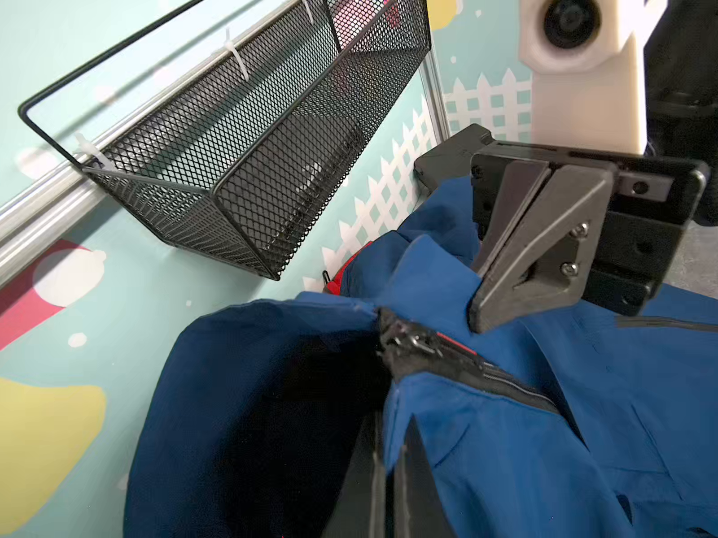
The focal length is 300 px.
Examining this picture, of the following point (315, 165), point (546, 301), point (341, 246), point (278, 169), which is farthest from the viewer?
point (341, 246)

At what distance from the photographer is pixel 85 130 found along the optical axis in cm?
28.0

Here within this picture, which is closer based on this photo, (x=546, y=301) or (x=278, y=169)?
(x=546, y=301)

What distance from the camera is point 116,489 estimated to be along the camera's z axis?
32.5cm

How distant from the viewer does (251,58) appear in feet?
1.12

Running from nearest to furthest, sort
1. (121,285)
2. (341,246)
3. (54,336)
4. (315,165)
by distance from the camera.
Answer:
(315,165) < (54,336) < (121,285) < (341,246)

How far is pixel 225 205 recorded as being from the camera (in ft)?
0.61

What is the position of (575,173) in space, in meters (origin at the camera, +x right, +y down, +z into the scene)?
(0.091, -0.038, 0.117)

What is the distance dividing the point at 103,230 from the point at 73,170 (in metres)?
0.07

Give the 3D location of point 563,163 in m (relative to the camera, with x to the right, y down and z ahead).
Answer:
(0.093, -0.045, 0.126)

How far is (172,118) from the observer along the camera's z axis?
292 millimetres

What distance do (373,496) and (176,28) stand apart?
0.42 meters

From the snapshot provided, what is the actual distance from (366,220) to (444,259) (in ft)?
1.67

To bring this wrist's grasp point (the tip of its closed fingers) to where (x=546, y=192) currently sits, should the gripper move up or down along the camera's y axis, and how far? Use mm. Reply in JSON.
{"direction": "up", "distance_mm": 78}

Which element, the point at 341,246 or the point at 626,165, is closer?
the point at 626,165

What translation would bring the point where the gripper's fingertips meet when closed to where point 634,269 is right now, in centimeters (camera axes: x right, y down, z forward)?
(11.8, -4.8, 3.1)

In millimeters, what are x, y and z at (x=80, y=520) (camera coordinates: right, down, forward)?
(-251, 214, 306)

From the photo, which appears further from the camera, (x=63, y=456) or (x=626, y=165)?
(x=63, y=456)

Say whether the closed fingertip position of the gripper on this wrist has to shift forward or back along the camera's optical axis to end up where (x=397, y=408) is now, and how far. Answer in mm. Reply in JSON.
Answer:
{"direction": "back", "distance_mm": 20}

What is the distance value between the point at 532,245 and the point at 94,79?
372 millimetres

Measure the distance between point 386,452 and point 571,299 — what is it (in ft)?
0.34

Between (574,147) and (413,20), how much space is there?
28.4 cm

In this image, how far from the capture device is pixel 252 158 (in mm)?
194

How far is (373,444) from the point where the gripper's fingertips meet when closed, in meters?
0.02

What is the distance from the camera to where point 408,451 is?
0.08 meters

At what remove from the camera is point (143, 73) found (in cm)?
30.6

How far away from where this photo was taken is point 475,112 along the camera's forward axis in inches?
29.13
